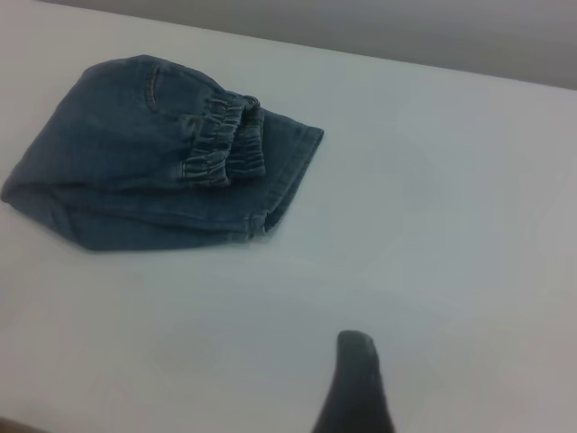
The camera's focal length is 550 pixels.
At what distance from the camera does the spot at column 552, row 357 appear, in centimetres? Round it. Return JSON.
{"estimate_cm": 47}
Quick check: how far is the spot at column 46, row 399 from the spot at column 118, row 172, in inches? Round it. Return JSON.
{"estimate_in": 9}
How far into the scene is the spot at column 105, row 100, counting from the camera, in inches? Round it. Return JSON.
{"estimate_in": 24}
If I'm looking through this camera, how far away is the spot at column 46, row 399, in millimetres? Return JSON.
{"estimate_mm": 445}
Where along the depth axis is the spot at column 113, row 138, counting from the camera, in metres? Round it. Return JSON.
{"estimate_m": 0.58}
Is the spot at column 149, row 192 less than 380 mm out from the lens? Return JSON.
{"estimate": false}
